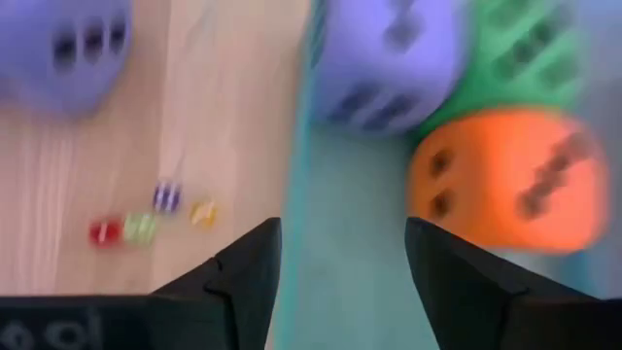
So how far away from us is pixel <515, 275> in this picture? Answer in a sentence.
Looking through the camera, pixel <515, 275> is about 64 mm away.
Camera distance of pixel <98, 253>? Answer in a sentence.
The depth at pixel <98, 253> is 175 mm.
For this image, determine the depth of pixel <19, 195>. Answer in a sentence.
The distance between the camera and pixel <19, 195> comes out to 171 mm.
